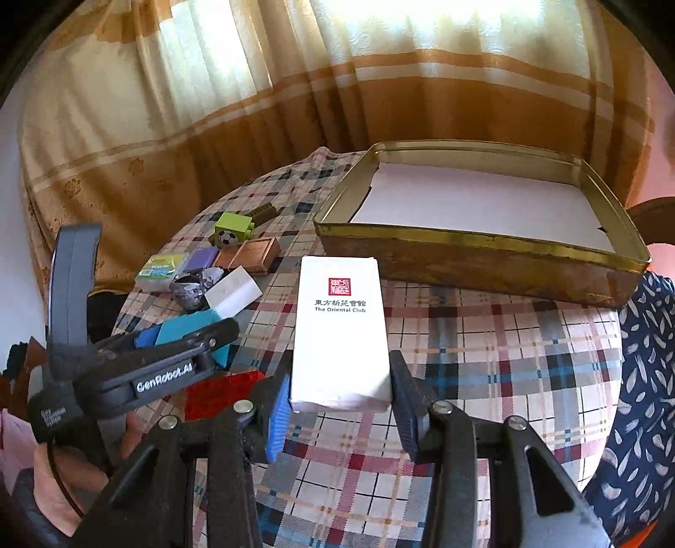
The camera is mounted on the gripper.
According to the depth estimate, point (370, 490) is 10 cm from the camera.
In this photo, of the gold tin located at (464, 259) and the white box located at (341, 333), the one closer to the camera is the white box.
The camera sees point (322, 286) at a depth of 12 cm.
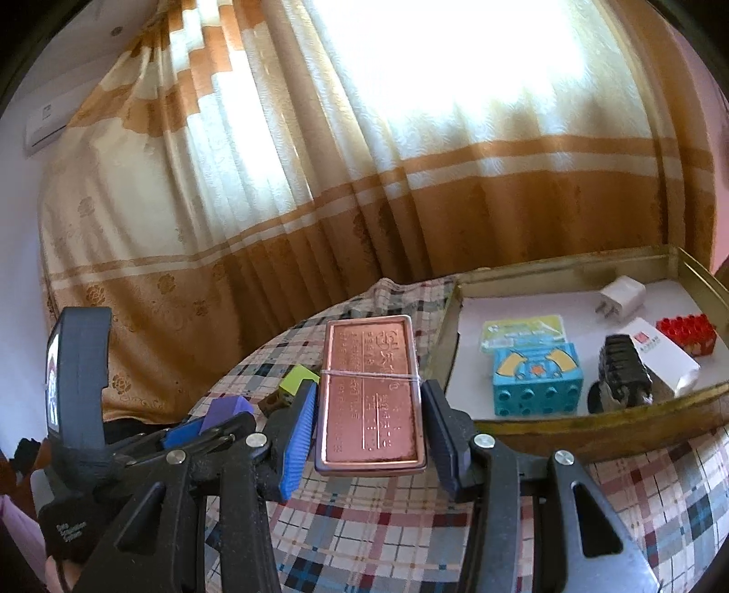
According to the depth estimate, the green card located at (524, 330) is 20 cm from the camera.
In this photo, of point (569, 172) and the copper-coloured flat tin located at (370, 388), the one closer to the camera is the copper-coloured flat tin located at (370, 388).
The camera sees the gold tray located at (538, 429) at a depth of 12 cm.
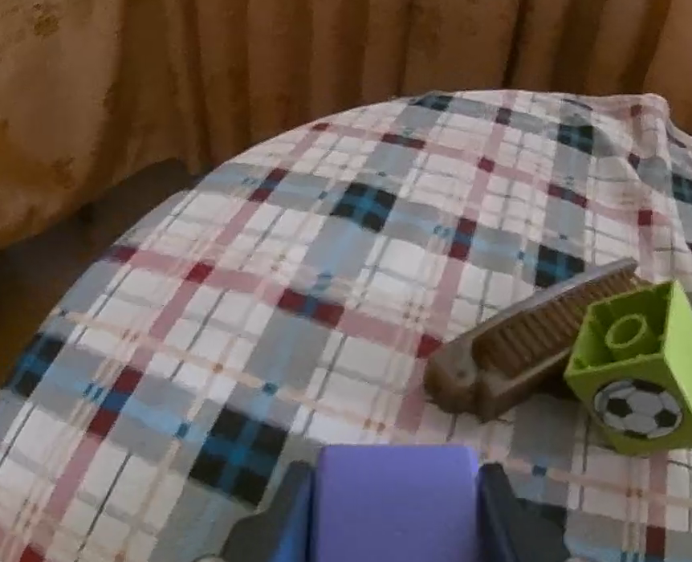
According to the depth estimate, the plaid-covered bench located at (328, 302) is 16 cm from the camera.
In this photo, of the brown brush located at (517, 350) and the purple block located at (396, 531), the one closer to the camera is the purple block.
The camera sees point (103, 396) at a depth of 13 cm.
